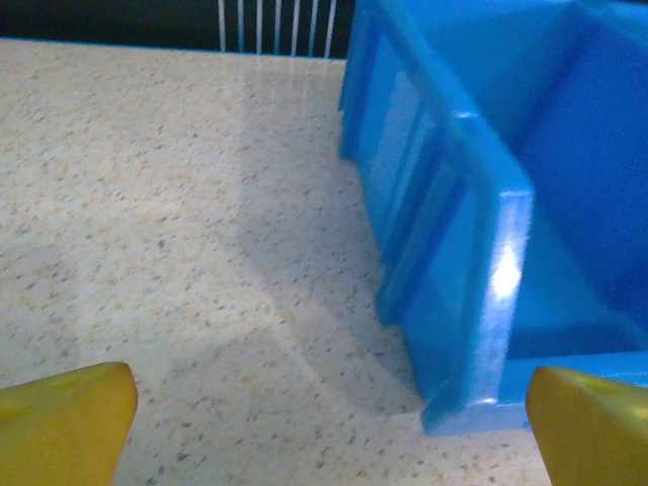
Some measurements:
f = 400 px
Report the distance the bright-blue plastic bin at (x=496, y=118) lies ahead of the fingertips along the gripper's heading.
9.8 in.
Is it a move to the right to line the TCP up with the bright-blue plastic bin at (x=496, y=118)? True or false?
True.
